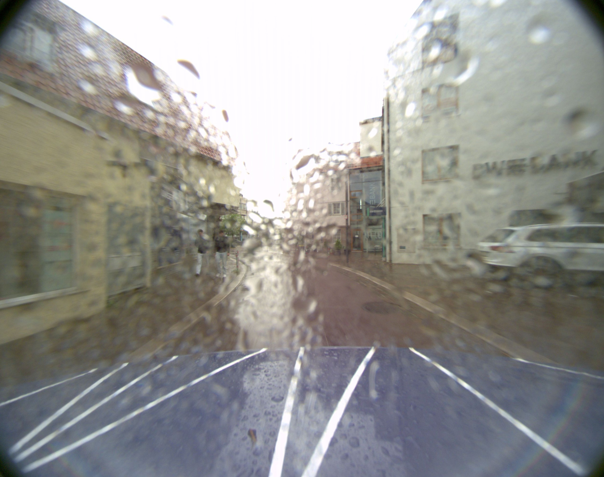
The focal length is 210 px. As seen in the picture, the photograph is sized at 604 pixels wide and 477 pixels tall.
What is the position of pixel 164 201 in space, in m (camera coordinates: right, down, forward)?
(-4.21, -1.19, 6.43)

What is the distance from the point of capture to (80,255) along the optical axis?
13.2ft

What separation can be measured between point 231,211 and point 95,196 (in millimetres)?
8610

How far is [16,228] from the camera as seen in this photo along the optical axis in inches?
154

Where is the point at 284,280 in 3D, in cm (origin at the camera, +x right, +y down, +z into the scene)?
(-76, 158, 845)

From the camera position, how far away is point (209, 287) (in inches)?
287

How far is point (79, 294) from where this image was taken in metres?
4.00

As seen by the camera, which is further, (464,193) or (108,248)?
(464,193)

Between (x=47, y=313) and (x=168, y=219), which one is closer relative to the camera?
(x=47, y=313)

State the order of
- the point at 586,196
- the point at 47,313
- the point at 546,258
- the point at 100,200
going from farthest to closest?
1. the point at 586,196
2. the point at 546,258
3. the point at 100,200
4. the point at 47,313

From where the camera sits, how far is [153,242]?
582 cm

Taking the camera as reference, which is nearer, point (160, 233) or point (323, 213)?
point (160, 233)

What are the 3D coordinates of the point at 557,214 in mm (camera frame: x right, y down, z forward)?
(10638, -1114, 8871)

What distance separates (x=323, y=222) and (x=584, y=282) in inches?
690

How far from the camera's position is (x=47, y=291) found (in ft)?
11.9

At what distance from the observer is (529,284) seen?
5380 mm

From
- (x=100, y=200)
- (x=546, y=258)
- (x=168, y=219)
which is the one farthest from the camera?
(x=168, y=219)

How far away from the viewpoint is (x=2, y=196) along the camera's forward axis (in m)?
3.13

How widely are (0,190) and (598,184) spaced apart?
14.8 m

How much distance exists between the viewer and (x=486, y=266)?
6.09 meters

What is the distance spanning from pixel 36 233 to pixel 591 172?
17.4 metres

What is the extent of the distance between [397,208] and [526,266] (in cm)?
616

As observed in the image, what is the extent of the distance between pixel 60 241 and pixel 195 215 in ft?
18.8
